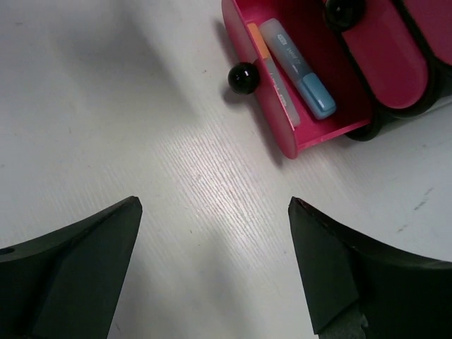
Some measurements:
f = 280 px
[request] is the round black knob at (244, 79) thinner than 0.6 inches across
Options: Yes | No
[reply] No
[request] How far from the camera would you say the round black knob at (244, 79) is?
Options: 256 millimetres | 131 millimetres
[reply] 256 millimetres
